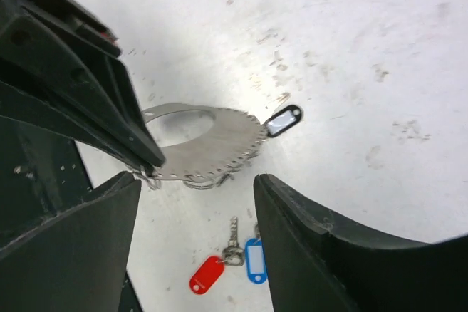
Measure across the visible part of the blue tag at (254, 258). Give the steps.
Physical size: about 4.9 cm
Endpoints: (252, 238), (258, 284)
Size in the image = sqrt((258 - 252)^2 + (284 - 238)^2) = 46 px
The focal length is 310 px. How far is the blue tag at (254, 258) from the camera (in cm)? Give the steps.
Distance = focal length * physical size / size in the image = 310 * 4.9 / 46 = 33.0 cm
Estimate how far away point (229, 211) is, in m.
0.344
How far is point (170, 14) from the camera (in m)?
0.371
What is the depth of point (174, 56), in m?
0.366
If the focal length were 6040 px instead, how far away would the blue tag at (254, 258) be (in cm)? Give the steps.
Distance = focal length * physical size / size in the image = 6040 * 4.9 / 46 = 643.4 cm
